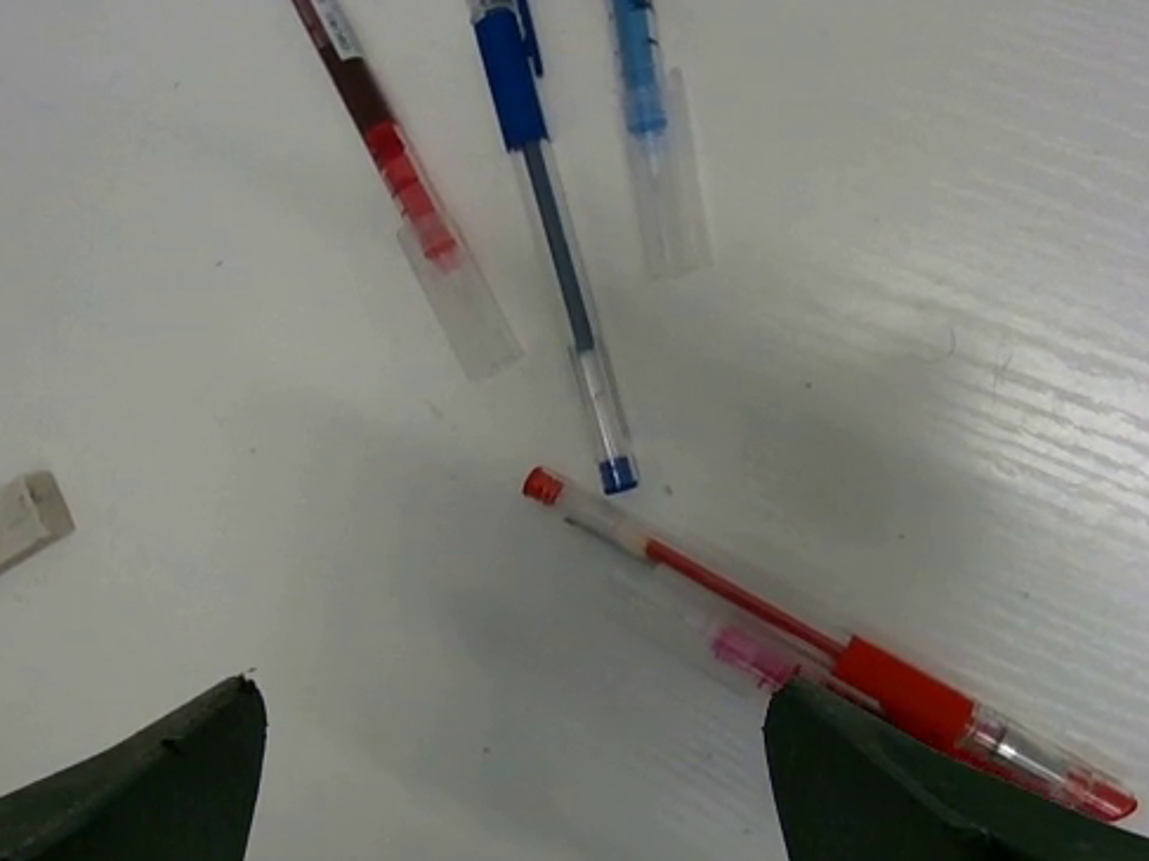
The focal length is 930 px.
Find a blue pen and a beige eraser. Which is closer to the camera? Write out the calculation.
Blue pen: pixel (664, 171), depth ≈ 20.8 cm
Beige eraser: pixel (24, 517), depth ≈ 28.1 cm
Depths: 20.8 < 28.1
Answer: blue pen
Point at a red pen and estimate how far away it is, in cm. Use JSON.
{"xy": [463, 305], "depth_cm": 22.6}
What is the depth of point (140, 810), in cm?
9.9
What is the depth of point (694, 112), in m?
0.20
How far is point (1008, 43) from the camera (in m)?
0.18
